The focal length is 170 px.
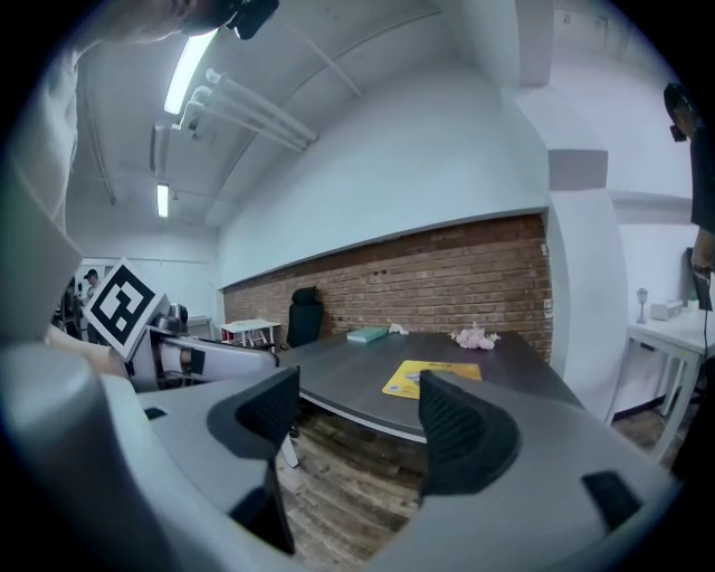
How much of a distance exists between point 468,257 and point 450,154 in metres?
0.661

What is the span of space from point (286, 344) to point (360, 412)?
4.211 feet

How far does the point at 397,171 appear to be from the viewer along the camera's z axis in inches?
39.84

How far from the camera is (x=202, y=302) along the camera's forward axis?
10.319 ft

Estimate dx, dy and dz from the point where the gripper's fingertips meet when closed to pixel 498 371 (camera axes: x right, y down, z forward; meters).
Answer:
(0.477, 0.234, 0.326)

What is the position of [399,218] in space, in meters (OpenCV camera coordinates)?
(0.259, -0.433, 1.016)

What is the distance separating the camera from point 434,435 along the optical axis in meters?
0.064

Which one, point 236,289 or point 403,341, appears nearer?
point 403,341

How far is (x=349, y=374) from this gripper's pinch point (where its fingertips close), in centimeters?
55.5

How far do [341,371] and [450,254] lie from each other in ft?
2.988

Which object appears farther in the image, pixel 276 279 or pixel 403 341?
pixel 276 279

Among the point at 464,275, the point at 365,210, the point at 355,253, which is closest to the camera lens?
the point at 464,275

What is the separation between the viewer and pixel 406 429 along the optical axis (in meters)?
0.300

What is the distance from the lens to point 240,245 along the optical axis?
248.7 cm

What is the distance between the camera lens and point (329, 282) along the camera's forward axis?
4.985ft

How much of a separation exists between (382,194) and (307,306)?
111.4 centimetres

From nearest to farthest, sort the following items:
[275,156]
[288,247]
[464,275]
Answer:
[464,275] → [288,247] → [275,156]

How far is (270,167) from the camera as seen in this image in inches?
80.24

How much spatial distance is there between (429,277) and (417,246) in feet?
0.748

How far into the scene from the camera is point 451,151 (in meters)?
0.809

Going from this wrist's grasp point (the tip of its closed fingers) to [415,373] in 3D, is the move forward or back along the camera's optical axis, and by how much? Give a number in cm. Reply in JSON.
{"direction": "forward", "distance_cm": 43.1}

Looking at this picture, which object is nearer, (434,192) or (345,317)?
(434,192)

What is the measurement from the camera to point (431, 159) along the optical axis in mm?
882

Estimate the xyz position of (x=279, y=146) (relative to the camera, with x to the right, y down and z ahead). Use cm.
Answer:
(-111.0, -196.1, 183.7)

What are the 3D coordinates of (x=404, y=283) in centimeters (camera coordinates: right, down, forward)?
(31.8, -2.0, 113.7)

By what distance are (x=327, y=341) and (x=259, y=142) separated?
2.677 metres

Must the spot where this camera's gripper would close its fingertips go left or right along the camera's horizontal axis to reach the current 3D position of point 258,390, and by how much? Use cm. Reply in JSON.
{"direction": "left", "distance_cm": 3.5}
